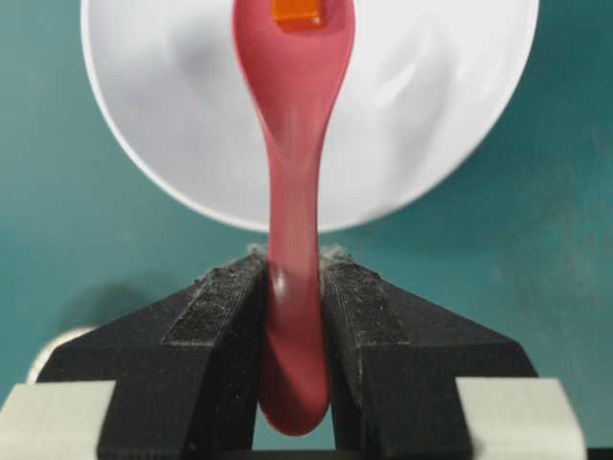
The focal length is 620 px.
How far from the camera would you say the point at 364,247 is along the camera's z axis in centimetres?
26.8

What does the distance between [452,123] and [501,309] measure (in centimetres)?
8.9

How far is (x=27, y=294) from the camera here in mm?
299

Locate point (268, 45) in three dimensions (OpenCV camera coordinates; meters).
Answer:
(-0.009, -0.052, 0.166)

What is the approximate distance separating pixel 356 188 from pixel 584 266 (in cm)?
10.2

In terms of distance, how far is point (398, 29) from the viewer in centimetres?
25.7

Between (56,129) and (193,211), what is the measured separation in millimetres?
80

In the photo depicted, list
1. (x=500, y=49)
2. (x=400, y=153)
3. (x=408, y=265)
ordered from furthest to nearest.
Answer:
(x=408, y=265) > (x=400, y=153) > (x=500, y=49)

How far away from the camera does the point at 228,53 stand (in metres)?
0.270

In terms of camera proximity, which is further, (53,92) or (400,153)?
(53,92)

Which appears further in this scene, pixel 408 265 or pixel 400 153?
pixel 408 265

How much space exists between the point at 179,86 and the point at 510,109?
0.451 ft

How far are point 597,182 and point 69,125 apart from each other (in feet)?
0.778

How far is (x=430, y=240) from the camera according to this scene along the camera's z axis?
26.4cm

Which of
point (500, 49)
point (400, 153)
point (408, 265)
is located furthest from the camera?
point (408, 265)

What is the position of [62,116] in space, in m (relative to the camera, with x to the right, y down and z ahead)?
(-0.115, -0.059, 0.298)

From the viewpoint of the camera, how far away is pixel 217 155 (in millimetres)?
242

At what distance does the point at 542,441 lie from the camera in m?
0.070

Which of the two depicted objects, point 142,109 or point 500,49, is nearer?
point 500,49

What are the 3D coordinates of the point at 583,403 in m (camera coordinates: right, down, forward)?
(0.113, 0.066, 0.251)

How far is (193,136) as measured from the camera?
0.799 feet

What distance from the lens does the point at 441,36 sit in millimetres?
239

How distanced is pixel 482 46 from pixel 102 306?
0.199 meters
